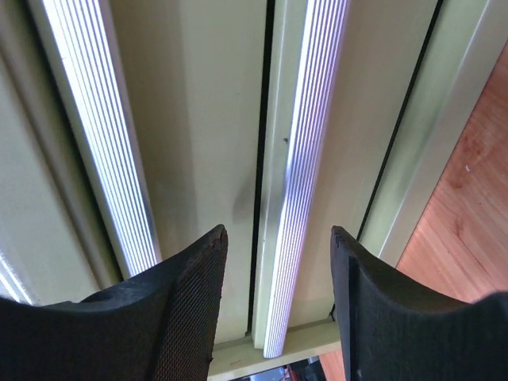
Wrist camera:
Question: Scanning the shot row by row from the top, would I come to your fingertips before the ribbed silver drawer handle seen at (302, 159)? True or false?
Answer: False.

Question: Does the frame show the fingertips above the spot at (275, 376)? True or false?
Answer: True.

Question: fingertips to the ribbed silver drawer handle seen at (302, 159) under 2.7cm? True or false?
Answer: False.

